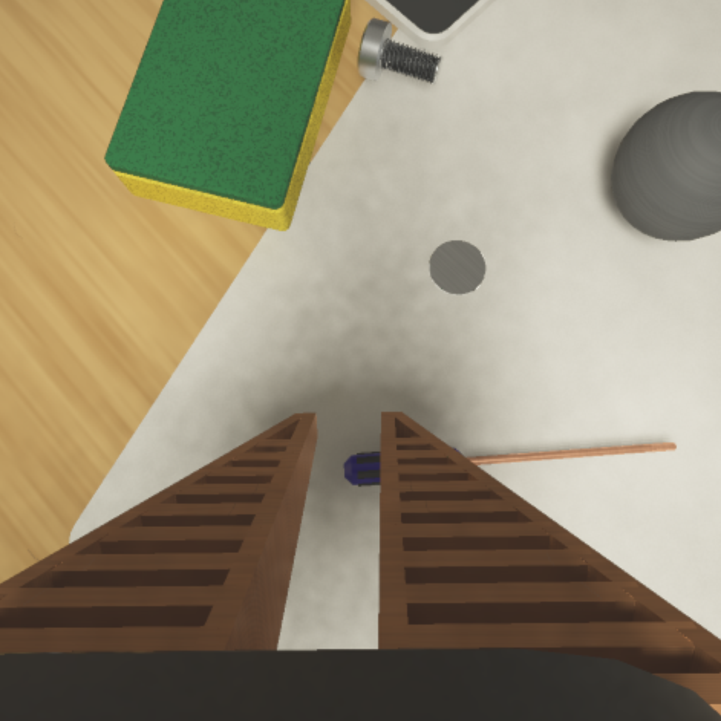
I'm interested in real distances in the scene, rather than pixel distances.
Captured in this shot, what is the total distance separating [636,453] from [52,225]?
10.29 inches

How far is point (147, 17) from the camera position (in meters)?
0.262

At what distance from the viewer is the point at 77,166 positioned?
0.247m

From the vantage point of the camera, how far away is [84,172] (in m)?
0.246

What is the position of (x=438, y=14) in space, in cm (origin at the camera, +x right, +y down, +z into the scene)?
(3.6, -15.5, 25.1)

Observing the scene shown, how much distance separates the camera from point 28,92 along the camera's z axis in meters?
0.255

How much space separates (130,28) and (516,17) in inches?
7.04

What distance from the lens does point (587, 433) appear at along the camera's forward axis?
0.719 ft

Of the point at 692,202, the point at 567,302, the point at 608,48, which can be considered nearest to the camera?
the point at 692,202

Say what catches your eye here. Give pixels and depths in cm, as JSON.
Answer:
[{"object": "bolt", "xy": [394, 55], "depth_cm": 23.8}, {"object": "screwdriver", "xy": [368, 461], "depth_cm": 20.6}, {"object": "ball", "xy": [692, 166], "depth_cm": 19.0}, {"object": "coin", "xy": [456, 267], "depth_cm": 23.2}, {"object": "sponge", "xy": [233, 84], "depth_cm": 22.4}]

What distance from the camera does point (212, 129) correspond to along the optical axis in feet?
0.721

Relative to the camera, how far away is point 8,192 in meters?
0.245

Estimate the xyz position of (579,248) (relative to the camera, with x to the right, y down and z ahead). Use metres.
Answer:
(0.095, -0.048, 0.236)

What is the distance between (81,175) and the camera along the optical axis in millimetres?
246

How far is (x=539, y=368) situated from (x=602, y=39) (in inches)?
6.36

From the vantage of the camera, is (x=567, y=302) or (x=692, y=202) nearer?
(x=692, y=202)

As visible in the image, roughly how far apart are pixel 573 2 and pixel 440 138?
9.7 centimetres
